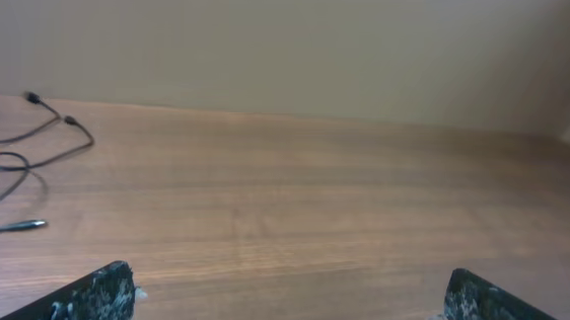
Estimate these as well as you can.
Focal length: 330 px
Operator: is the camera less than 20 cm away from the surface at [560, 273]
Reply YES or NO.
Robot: NO
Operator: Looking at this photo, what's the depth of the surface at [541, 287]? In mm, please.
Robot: about 394 mm
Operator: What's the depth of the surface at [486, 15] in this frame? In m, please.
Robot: about 0.653 m
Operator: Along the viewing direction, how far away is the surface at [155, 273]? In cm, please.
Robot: about 31.3 cm
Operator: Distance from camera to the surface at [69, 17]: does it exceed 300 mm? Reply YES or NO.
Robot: YES
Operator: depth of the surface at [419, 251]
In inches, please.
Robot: about 16.0 in
